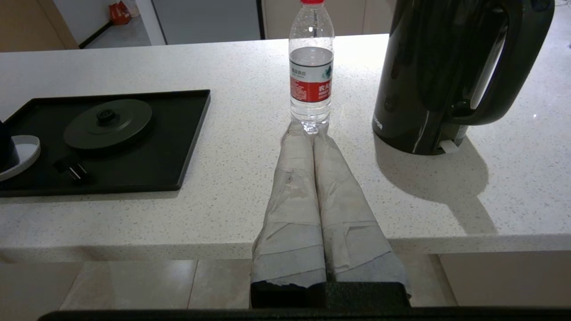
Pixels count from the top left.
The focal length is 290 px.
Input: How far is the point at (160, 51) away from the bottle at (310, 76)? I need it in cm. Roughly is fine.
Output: 49 cm
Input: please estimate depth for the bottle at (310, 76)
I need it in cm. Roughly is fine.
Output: 39 cm
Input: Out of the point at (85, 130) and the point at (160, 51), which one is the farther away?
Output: the point at (160, 51)
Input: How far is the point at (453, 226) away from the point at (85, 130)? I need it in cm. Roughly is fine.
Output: 55 cm
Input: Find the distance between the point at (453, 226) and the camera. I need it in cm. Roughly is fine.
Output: 33 cm
